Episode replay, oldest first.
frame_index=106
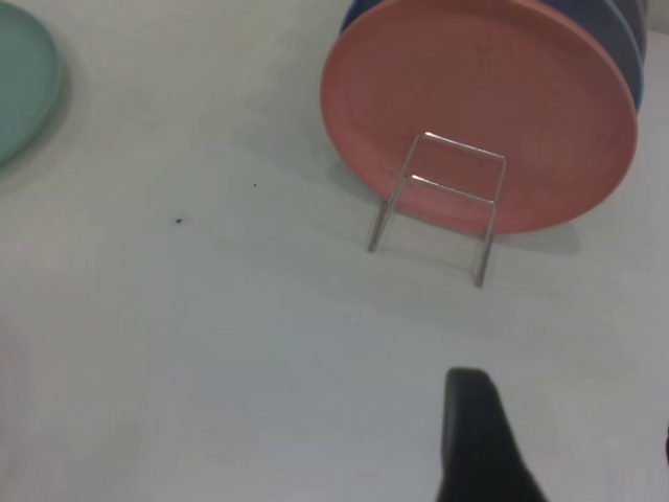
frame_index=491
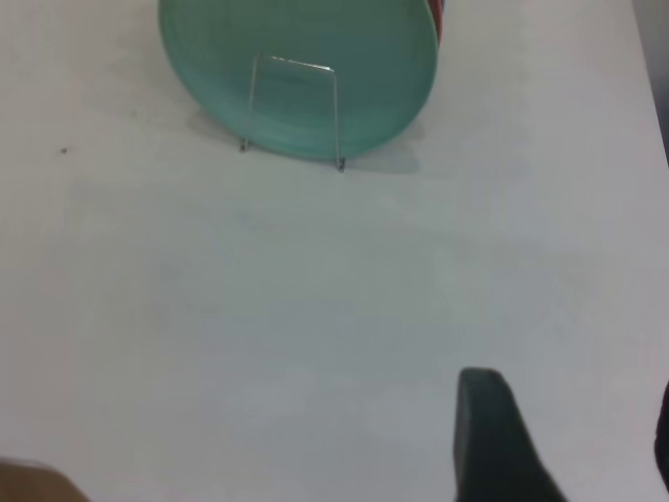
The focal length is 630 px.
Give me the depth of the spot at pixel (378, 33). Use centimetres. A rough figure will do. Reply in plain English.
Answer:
I'd say 49 cm.
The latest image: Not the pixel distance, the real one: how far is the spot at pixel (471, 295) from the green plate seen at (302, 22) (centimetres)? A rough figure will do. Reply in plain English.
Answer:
Looks like 25 cm.
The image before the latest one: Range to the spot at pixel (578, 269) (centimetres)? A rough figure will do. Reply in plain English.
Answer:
That's 48 cm.
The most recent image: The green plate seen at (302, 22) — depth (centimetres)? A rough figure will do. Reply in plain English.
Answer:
It's 49 cm away.
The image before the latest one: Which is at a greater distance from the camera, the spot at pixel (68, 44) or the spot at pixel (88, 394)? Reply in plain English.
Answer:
I'd go with the spot at pixel (68, 44).
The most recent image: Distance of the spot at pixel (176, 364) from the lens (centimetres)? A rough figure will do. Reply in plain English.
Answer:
Depth: 44 cm.
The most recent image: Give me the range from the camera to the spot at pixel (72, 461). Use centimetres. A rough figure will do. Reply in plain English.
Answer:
Its depth is about 40 cm.
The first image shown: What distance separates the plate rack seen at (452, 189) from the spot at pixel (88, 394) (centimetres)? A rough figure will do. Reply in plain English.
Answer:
Around 29 cm, point to point.
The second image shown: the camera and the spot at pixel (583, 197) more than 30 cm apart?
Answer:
yes
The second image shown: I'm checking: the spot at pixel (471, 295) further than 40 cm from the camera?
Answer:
yes
